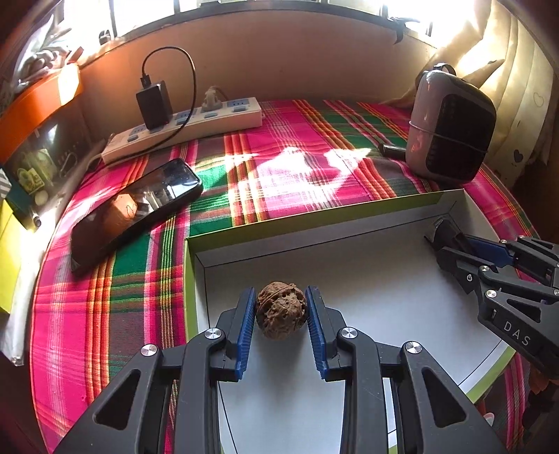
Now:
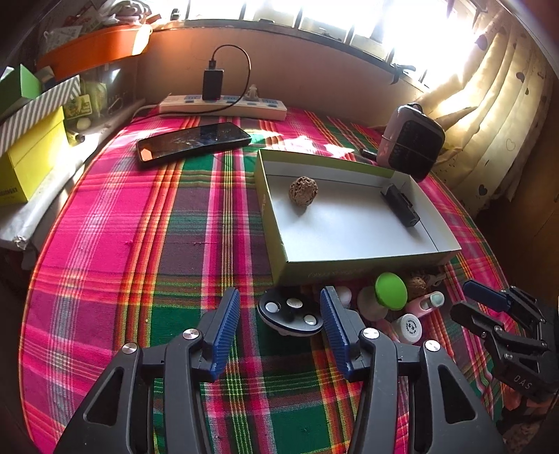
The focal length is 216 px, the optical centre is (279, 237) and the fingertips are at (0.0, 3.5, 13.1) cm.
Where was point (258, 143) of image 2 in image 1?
[215, 185]
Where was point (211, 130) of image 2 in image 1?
[149, 185]
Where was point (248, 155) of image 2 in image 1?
[198, 219]
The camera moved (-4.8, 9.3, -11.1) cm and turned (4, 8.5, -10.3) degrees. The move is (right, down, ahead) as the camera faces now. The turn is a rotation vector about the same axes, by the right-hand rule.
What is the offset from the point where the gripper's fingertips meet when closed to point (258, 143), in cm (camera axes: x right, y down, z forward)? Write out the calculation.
Match in image 1: (215, 185)
Lens distortion: small
With the camera's turn undone = (215, 185) rotated by (-4, -8.5, 10.3) degrees = (189, 184)
Parallax in x = 189 - 258 = -69 px
Pixels from centre = 189 - 279 = -90 px
Depth = (focal length * move right - pixels from centre * move ahead) / parallax = (216 * (-4.8) - (-90) * (-11.1)) / (-69) = (-1036.8 - 999) / (-69) = -2035.8 / (-69) = 29.5 cm
Right of the camera ≈ -3.2 cm
Down from the camera ≈ -14.0 cm
From the fingertips = (right, down, depth) - fingertips = (-3.2, -14.0, 29.5) - (0.0, 3.5, 13.1) = (-3.2, -17.5, 16.4) cm
Is that point where the fingertips would close? no
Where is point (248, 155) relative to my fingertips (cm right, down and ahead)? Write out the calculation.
Match in image 1: (198, 219)
Lens distortion: small
With the camera's turn undone = (198, 219) rotated by (-4, -8.5, 10.3) degrees = (163, 215)
Parallax in x = 163 - 248 = -85 px
Pixels from centre = 163 - 279 = -116 px
Depth = (focal length * move right - pixels from centre * move ahead) / parallax = (216 * (-4.8) - (-116) * (-11.1)) / (-85) = (-1036.8 - 1287.6) / (-85) = -2324.4 / (-85) = 27.3 cm
Right of the camera ≈ -4.1 cm
Down from the camera ≈ -11.1 cm
From the fingertips = (right, down, depth) - fingertips = (-4.1, -11.1, 27.3) - (0.0, 3.5, 13.1) = (-4.1, -14.6, 14.2) cm
Is that point where the fingertips would close? no
